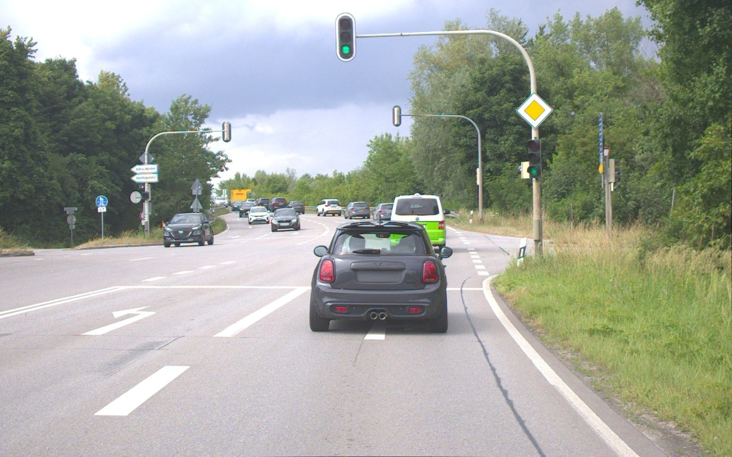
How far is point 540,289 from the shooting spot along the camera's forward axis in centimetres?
2309

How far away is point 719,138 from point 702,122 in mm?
3119

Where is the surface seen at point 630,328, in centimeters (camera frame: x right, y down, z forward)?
(321, 125, 1569)

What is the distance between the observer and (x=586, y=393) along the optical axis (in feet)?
36.6

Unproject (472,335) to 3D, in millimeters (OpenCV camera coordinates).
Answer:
(1359, 1383, 16326)

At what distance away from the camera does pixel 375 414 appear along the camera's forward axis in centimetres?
998

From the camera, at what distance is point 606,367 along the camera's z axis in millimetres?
12908

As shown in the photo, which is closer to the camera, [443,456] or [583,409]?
[443,456]

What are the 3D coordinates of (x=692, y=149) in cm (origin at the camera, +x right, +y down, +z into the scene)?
(723, -164, 2868)

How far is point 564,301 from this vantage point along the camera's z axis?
19863 millimetres

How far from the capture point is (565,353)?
1430cm

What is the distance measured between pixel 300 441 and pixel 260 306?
12033mm

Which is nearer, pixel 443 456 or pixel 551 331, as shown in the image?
pixel 443 456

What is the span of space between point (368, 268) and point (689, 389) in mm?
5471

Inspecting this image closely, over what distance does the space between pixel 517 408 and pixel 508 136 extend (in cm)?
6965

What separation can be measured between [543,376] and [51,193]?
6033 cm

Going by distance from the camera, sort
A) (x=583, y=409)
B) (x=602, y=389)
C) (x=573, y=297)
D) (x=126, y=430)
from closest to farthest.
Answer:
(x=126, y=430), (x=583, y=409), (x=602, y=389), (x=573, y=297)

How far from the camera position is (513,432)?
9.19 m

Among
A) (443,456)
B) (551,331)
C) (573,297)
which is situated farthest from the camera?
(573,297)

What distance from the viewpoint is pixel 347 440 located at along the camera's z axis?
8.74 meters

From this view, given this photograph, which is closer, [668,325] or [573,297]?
[668,325]

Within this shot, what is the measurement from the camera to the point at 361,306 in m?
15.5

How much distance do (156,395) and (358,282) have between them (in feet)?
16.9
